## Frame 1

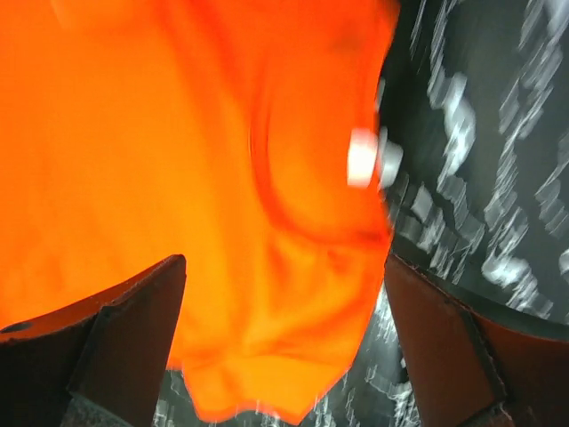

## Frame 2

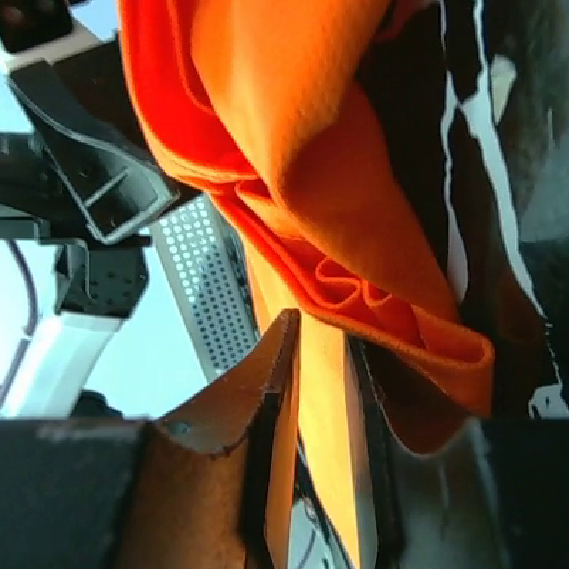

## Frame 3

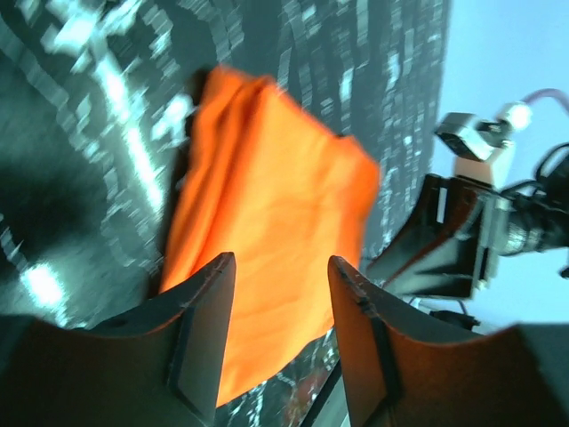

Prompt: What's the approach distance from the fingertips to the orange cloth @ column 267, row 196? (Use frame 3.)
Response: approx. 2.6 in

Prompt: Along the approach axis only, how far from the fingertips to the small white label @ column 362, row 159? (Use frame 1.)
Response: approx. 4.2 in

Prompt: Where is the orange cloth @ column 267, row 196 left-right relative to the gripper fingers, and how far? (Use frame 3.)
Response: 0.4 in left

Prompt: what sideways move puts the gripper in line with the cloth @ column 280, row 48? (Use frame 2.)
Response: 0.2 in left

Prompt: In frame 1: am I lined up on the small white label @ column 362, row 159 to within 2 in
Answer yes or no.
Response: no

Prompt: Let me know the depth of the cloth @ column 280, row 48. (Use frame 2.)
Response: approx. 3.2 in

